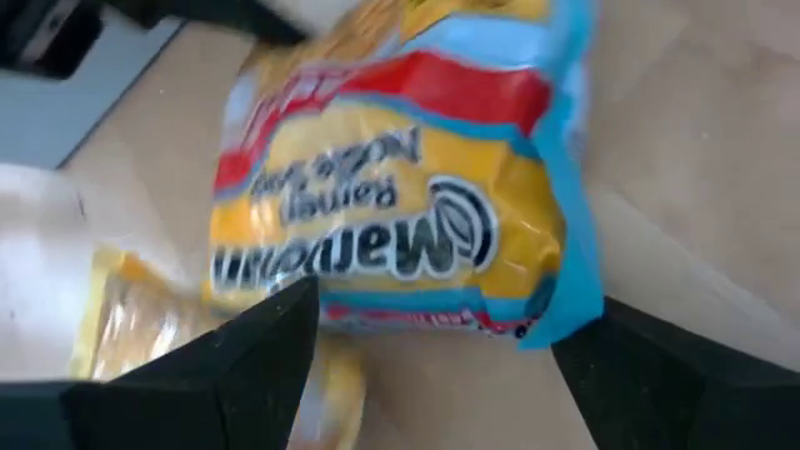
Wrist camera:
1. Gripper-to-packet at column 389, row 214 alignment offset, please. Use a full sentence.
Move the gripper 0.013 meters to the left and 0.025 meters up.
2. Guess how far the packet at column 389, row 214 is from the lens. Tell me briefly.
It's roughly 0.093 meters from the lens.
